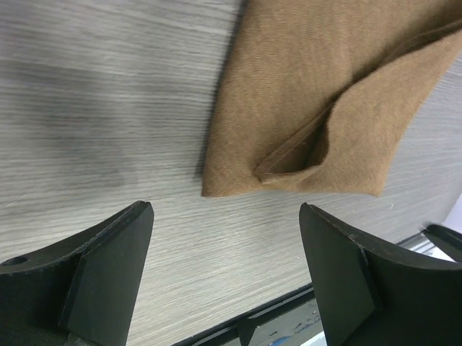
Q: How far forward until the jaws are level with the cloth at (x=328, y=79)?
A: 10.6 centimetres.
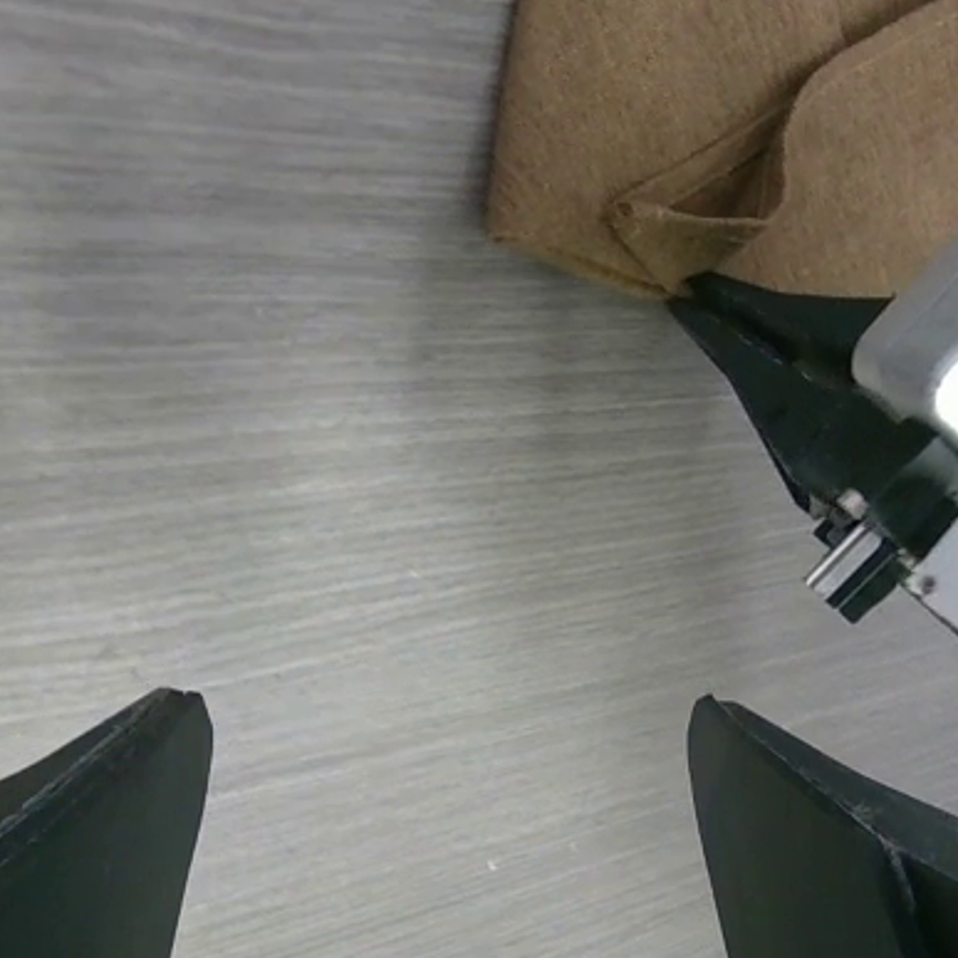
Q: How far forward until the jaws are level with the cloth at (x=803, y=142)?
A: 22.5 centimetres.
